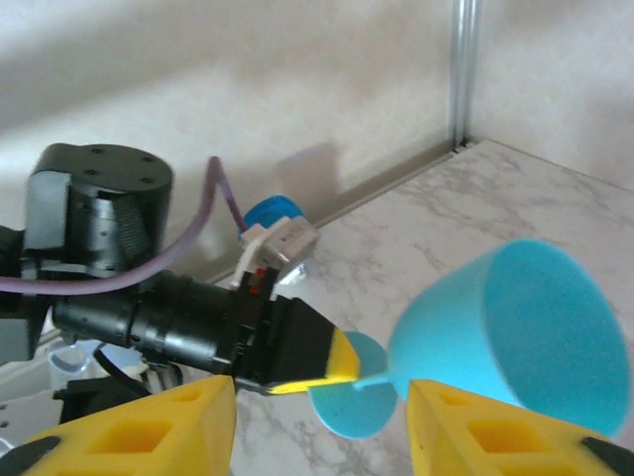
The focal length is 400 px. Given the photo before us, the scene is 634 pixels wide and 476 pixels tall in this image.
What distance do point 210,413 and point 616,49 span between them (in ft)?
2.372

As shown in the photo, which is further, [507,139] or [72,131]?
[507,139]

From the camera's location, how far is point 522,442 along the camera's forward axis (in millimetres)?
70

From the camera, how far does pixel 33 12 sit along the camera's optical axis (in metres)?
0.424

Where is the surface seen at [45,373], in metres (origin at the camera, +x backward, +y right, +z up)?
(-0.573, -0.391, -0.194)

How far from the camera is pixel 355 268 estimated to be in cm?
61.2

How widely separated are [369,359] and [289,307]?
68 millimetres

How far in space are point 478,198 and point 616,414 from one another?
57.0 centimetres

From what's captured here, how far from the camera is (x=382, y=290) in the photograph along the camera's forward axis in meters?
0.569

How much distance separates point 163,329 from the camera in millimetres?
245

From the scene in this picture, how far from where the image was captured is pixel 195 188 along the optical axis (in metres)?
0.626

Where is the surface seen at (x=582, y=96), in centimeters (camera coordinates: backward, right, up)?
(-63.3, 42.1, 22.4)

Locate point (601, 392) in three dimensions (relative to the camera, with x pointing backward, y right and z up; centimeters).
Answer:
(-17.3, 12.5, -6.8)

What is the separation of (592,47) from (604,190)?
0.221 metres

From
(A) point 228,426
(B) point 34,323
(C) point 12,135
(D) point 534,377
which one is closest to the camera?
(A) point 228,426

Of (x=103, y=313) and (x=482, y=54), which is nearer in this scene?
(x=103, y=313)

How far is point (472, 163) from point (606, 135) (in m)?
0.215

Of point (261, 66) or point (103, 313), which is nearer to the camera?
point (103, 313)

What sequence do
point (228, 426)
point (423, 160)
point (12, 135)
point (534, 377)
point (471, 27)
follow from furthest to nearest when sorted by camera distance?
point (423, 160), point (471, 27), point (12, 135), point (534, 377), point (228, 426)

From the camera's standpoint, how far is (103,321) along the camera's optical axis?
243mm

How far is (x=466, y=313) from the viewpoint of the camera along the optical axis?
152 mm

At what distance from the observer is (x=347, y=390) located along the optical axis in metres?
0.278

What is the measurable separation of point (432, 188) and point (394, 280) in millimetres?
238
